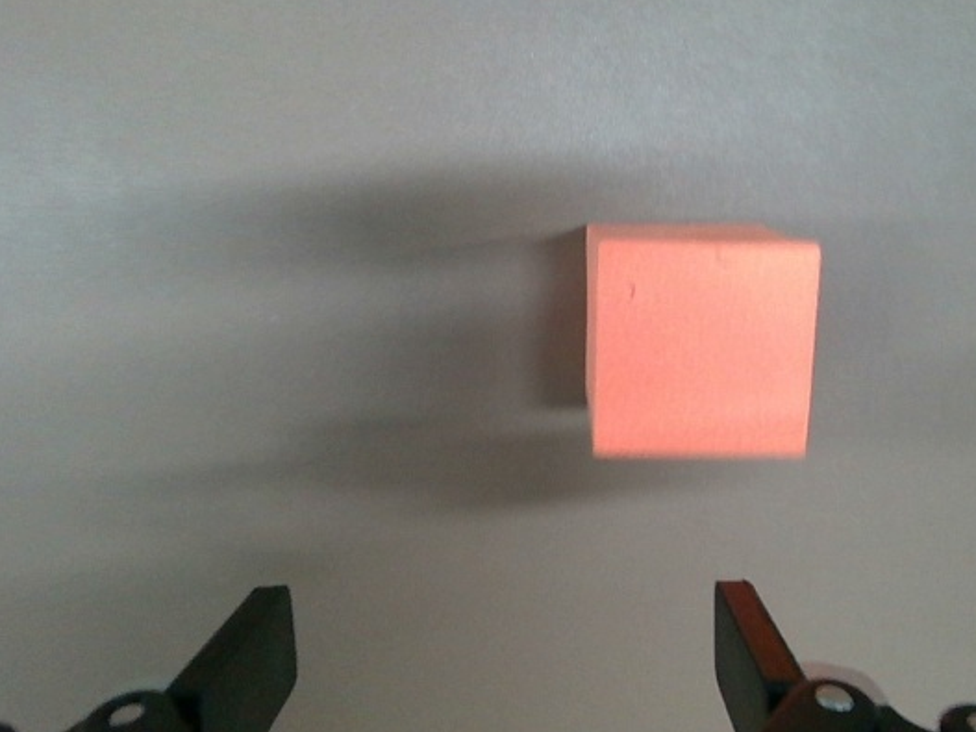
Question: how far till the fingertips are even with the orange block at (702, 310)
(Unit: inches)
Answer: 1.7

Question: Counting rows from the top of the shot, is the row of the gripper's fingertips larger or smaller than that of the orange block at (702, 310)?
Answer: larger

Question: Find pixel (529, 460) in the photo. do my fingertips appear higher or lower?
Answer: lower

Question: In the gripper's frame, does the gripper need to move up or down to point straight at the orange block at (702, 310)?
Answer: up

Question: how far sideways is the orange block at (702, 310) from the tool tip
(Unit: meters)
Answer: right by 0.053

